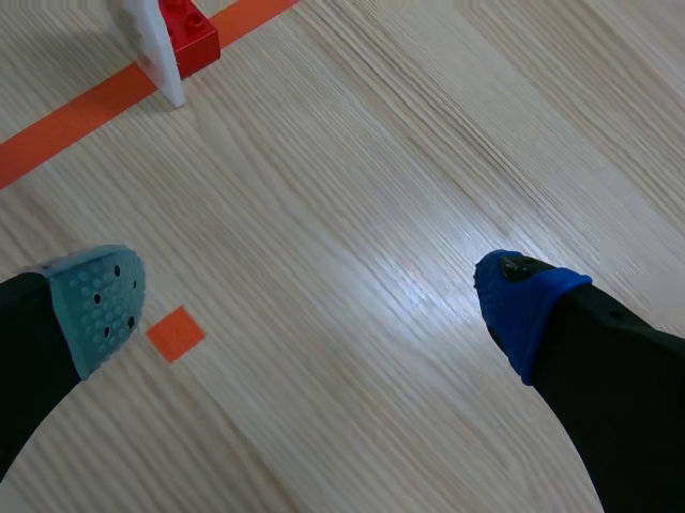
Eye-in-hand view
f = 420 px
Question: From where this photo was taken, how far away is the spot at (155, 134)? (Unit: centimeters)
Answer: About 21.3 centimetres.

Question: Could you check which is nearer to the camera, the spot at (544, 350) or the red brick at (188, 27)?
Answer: The spot at (544, 350).

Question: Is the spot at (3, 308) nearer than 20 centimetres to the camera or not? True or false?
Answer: True.

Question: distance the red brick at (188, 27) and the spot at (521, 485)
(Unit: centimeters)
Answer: About 28.0 centimetres.

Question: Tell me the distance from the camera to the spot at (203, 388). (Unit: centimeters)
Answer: About 19.0 centimetres.

